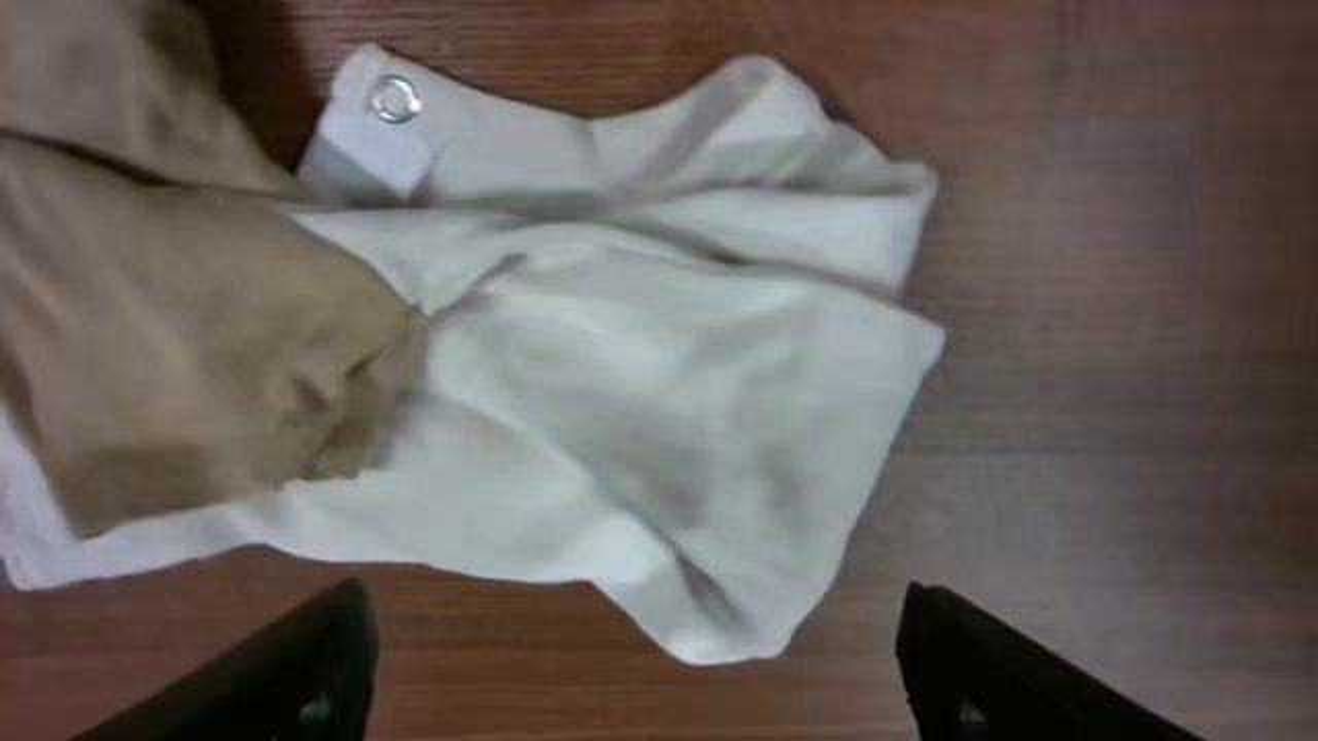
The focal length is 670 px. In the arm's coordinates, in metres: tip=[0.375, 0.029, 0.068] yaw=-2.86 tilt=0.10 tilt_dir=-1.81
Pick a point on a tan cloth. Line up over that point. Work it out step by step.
Tan cloth: at (209, 340)
Where the gripper would land: (638, 407)
Error right in the picture ~ -0.102 m
Error up in the picture ~ 0.018 m
Picture right, in the arm's axes = (cos(yaw), sin(yaw)) = (cos(-2.86), sin(-2.86)) = (-0.961, -0.278)
Picture up, in the arm's axes = (-sin(yaw), cos(yaw)) = (0.278, -0.961)
Move = error right * picture right + error up * picture up = -0.102 * (-0.961, -0.278) + 0.018 * (0.278, -0.961) = (0.103, 0.011) m
Goal = tip + move = (0.375, 0.029) + (0.103, 0.011) = (0.478, 0.040) m
Distance to move = sqrt(0.103**2 + 0.011**2) = 0.104 m
Already lined up (within 0.02 m)? 0.104 >= 0.02, so no
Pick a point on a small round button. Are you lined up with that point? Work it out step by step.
Small round button: at (396, 99)
Where the gripper would land: (638, 407)
Error right in the picture ~ -0.052 m
Error up in the picture ~ 0.071 m
Picture right, in the arm's axes = (cos(yaw), sin(yaw)) = (cos(-2.86), sin(-2.86)) = (-0.961, -0.278)
Picture up, in the arm's axes = (-sin(yaw), cos(yaw)) = (0.278, -0.961)
Move = error right * picture right + error up * picture up = -0.052 * (-0.961, -0.278) + 0.071 * (0.278, -0.961) = (0.070, -0.054) m
Goal = tip + move = (0.375, 0.029) + (0.070, -0.054) = (0.445, -0.025) m
Distance to move = sqrt(0.070**2 + (-0.054)**2) = 0.088 m
Lined up (within 0.02 m)? 0.088 >= 0.02, so no
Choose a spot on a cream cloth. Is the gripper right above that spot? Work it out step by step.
Cream cloth: at (680, 357)
Where the gripper would land: (638, 407)
Error right in the picture ~ 0.010 m
Error up in the picture ~ 0.014 m
Picture right, in the arm's axes = (cos(yaw), sin(yaw)) = (cos(-2.86), sin(-2.86)) = (-0.961, -0.278)
Picture up, in the arm's axes = (-sin(yaw), cos(yaw)) = (0.278, -0.961)
Move = error right * picture right + error up * picture up = 0.010 * (-0.961, -0.278) + 0.014 * (0.278, -0.961) = (-0.006, -0.016) m
Goal = tip + move = (0.375, 0.029) + (-0.006, -0.016) = (0.369, 0.013) m
Distance to move = sqrt((-0.006)**2 + (-0.016)**2) = 0.017 m
Lined up (within 0.02 m)? 0.017 < 0.02, so yes
